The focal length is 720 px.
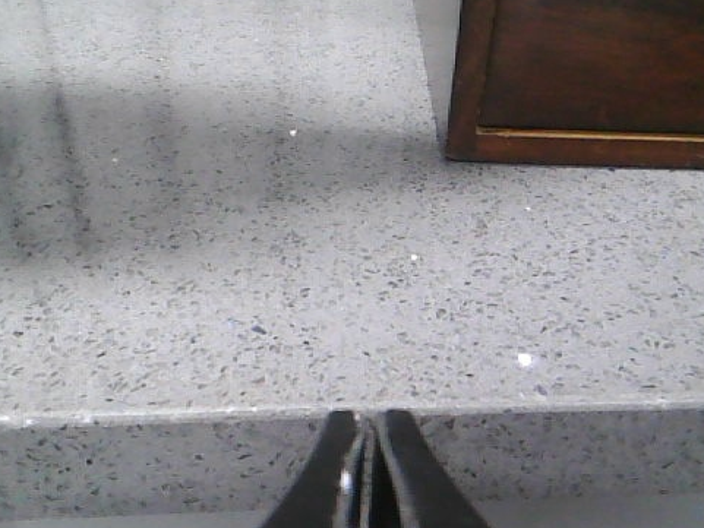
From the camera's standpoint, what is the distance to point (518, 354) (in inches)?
8.10

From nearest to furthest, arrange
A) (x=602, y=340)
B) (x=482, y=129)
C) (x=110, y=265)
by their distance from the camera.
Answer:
(x=602, y=340) < (x=110, y=265) < (x=482, y=129)

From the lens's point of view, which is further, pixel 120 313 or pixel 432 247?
pixel 432 247

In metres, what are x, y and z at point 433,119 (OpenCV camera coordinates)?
(0.037, -0.066, 0.326)

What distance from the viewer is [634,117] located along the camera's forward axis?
0.907 feet

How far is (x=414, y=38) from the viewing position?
0.408 m

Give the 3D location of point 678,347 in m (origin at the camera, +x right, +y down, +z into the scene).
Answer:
(0.094, 0.024, 0.208)

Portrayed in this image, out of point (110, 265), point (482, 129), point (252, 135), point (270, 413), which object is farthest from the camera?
point (252, 135)

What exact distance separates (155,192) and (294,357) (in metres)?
0.105

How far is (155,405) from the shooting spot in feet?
0.620

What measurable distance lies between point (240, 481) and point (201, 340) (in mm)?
41

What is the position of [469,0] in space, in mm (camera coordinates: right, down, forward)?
(41, -92, 251)

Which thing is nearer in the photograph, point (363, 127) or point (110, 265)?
point (110, 265)

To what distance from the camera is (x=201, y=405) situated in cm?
18.9

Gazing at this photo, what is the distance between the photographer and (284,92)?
0.349m

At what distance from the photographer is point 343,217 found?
26.2 cm

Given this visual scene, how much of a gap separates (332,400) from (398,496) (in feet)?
0.351

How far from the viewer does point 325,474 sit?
0.090m

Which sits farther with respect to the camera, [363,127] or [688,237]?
[363,127]

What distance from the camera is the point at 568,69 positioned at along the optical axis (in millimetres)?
264

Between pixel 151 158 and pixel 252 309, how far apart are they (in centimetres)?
10.6

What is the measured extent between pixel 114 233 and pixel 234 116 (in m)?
0.099

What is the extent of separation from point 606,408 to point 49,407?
14.5 cm
